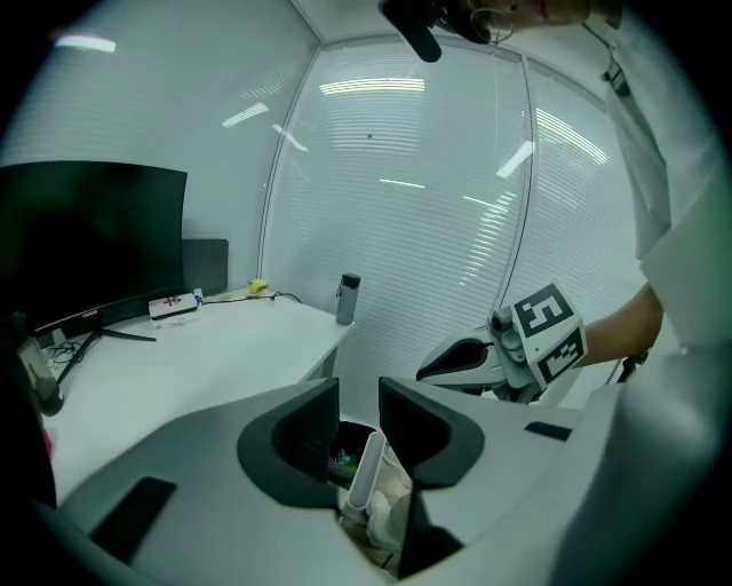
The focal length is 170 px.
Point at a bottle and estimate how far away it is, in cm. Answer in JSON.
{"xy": [349, 285], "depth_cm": 63.9}
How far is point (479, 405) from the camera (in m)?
0.061
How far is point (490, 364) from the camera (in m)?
0.159
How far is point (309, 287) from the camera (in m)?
0.831
